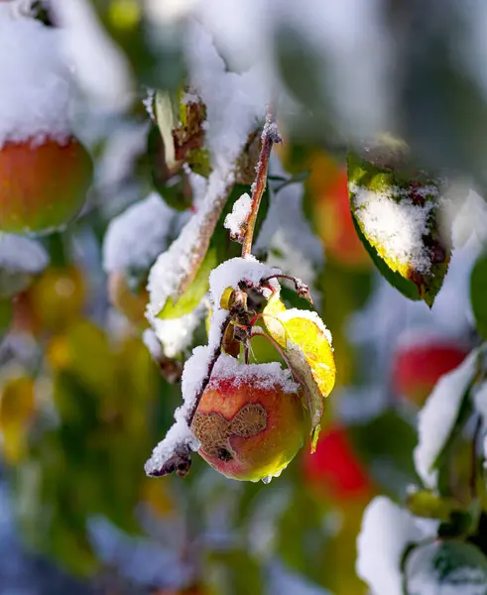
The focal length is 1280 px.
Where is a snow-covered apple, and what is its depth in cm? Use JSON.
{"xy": [250, 420], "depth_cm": 65.6}
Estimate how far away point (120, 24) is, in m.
0.792
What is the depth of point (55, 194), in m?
0.905
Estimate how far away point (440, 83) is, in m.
0.453
